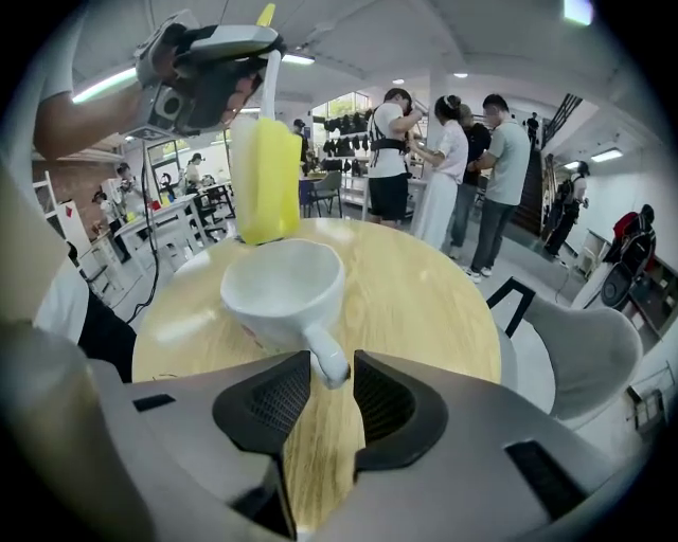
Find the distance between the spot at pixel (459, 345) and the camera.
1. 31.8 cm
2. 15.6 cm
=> 2.
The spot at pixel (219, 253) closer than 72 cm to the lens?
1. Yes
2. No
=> 1.
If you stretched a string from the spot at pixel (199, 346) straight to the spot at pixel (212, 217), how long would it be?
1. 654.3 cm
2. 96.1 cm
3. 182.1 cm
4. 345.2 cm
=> 4.
